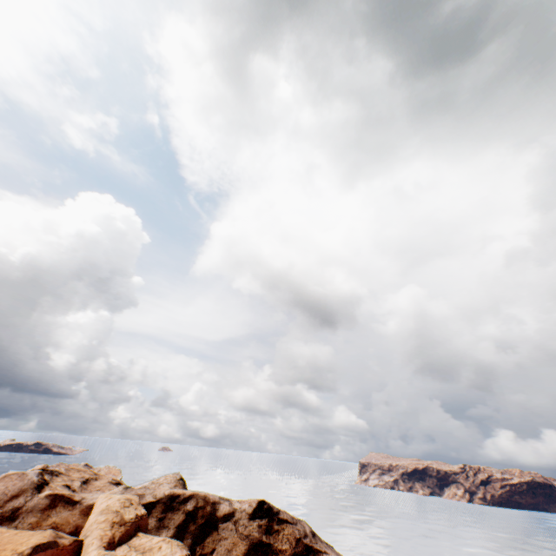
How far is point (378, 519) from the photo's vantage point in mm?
79188

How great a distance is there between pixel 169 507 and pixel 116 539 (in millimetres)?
12733

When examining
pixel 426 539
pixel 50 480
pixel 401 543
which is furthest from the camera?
pixel 426 539

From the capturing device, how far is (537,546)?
70.3 m

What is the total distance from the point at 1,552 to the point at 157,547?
452 inches

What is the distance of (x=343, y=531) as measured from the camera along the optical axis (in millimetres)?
65125

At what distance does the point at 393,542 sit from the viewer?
61.0 metres

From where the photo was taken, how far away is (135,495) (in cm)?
3425

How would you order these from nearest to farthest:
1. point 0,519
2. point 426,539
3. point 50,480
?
point 0,519 → point 50,480 → point 426,539

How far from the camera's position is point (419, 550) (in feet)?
189

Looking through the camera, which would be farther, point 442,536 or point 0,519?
point 442,536

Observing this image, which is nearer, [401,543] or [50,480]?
[50,480]

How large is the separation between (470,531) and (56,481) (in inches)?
4038

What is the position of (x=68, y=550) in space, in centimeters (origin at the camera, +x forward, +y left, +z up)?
(2228, 1682, -2183)

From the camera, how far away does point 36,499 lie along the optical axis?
32594 mm

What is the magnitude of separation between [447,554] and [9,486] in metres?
77.9

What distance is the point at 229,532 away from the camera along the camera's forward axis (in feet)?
116

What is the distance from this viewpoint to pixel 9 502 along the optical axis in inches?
1261

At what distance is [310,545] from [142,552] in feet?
76.1

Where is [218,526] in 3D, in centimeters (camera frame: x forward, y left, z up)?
(3581, 767, -3195)

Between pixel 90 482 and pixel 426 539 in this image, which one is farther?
pixel 426 539

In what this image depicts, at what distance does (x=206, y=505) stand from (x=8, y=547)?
74.1 ft

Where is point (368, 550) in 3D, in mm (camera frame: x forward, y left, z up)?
(54656, -17849, -53546)
